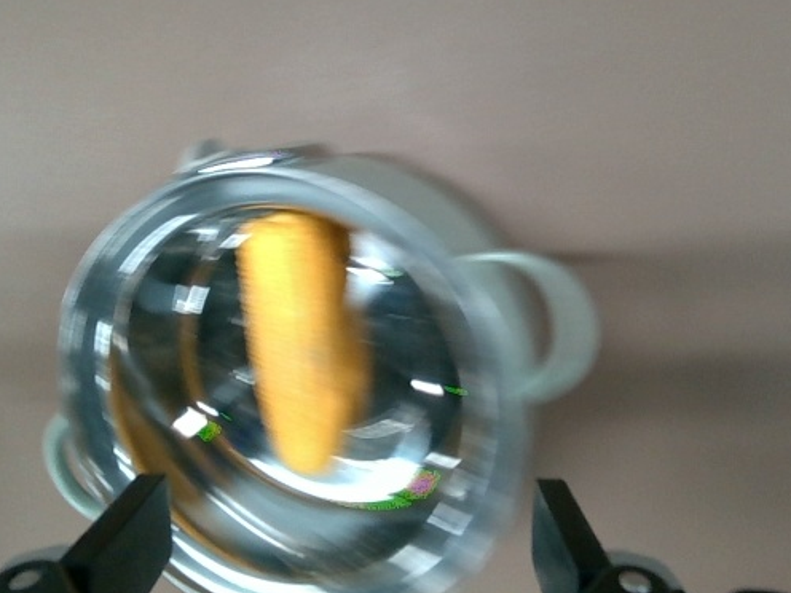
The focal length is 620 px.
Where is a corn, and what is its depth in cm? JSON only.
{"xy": [303, 337], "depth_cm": 32.6}
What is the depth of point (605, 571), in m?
0.111
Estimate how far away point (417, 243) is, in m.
0.276
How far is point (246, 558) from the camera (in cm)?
32.5
